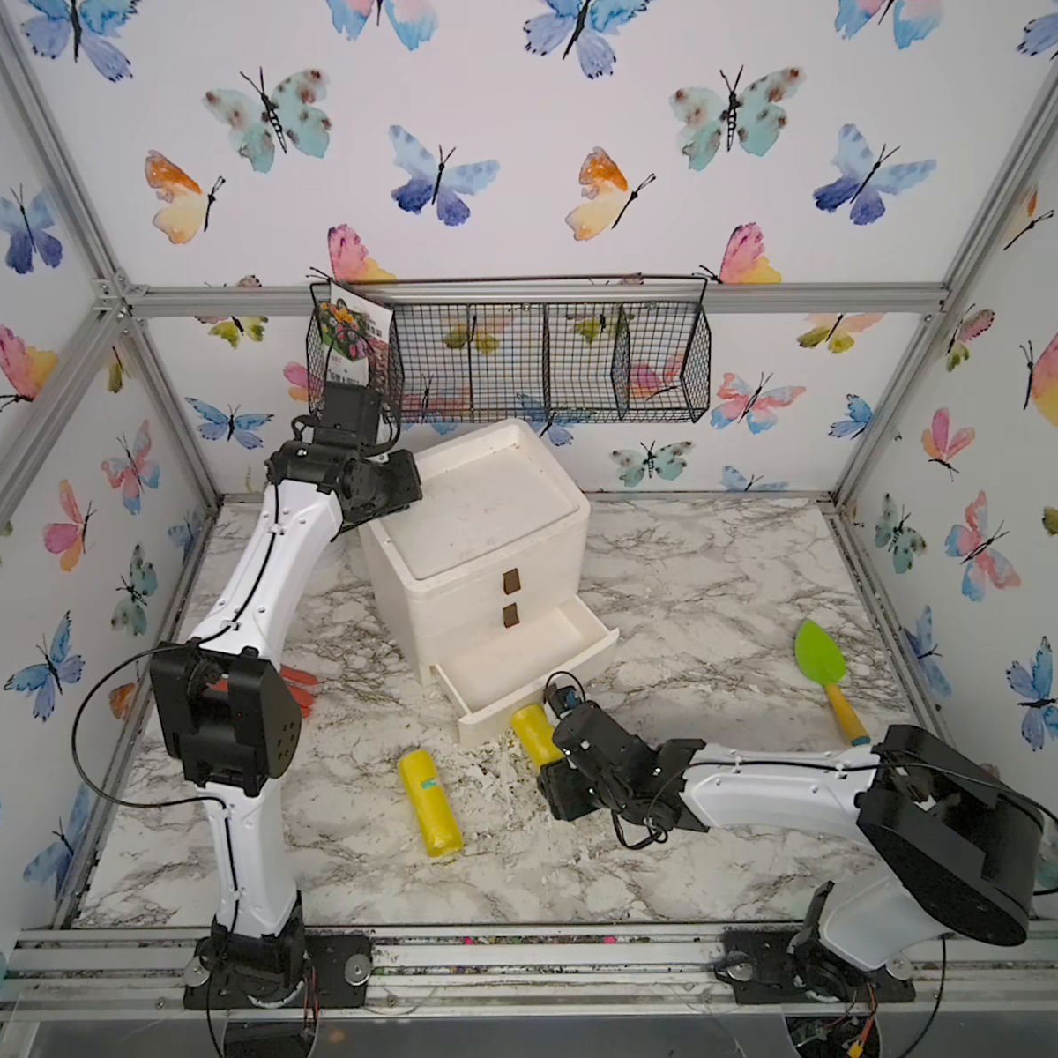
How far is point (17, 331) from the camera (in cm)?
79.3
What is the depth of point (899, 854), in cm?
44.9
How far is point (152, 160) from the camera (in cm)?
83.0
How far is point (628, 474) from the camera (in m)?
1.248
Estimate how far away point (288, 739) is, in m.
0.561
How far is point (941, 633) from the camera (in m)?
1.034
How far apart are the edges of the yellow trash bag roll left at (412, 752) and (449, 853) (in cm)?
13.7
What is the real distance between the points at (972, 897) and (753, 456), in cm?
87.5
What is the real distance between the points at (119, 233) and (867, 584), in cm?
127.5
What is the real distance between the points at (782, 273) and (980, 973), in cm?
91.2
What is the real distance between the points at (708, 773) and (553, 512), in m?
0.399
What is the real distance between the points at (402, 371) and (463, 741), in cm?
56.3
